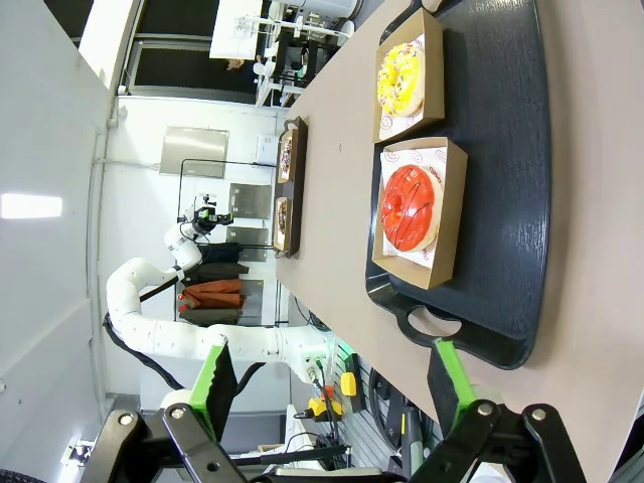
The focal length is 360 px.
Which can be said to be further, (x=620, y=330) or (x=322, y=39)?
(x=322, y=39)

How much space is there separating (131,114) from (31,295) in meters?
2.72

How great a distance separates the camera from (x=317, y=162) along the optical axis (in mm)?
836

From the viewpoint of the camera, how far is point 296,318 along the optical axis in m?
4.45

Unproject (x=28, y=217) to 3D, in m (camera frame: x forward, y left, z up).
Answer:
(2.194, 2.313, 0.248)

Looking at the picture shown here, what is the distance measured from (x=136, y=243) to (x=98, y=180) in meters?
0.92

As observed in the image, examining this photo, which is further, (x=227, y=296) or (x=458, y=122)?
(x=227, y=296)

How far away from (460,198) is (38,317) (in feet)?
10.80

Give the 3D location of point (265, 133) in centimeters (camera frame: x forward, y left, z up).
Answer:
(450.9, 74.7, 149.9)

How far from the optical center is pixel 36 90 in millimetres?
1988

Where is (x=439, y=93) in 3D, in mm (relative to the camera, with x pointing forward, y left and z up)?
(356, -126, 169)

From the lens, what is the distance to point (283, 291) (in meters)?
4.70

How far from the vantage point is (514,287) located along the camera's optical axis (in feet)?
0.90

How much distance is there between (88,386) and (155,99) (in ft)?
11.86

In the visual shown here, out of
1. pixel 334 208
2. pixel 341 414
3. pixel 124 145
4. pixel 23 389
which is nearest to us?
pixel 334 208

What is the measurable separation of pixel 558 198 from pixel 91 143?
4.38 metres

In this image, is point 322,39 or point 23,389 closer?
point 23,389

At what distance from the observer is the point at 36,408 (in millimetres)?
2100

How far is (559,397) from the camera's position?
0.22 metres

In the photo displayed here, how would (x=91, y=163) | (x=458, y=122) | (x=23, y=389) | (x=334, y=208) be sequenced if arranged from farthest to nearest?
(x=91, y=163)
(x=23, y=389)
(x=334, y=208)
(x=458, y=122)

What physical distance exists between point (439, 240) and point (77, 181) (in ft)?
13.10

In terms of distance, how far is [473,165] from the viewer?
0.33 meters

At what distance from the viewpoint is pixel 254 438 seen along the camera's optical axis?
15.317 feet
